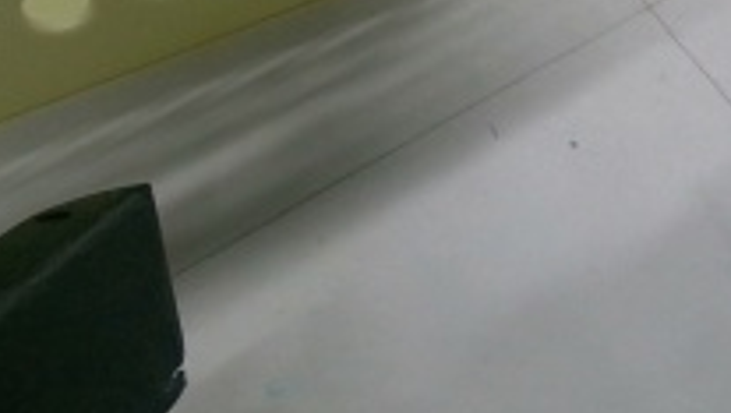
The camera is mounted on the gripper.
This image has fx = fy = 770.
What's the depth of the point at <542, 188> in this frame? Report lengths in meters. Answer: 0.132 m
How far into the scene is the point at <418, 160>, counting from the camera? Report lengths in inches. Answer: 5.3 in
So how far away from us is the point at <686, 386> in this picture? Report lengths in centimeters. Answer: 11.6 cm
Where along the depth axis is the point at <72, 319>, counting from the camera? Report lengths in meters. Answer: 0.073 m
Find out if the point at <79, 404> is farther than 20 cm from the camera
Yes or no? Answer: No
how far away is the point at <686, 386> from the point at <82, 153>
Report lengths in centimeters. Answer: 10.6 cm
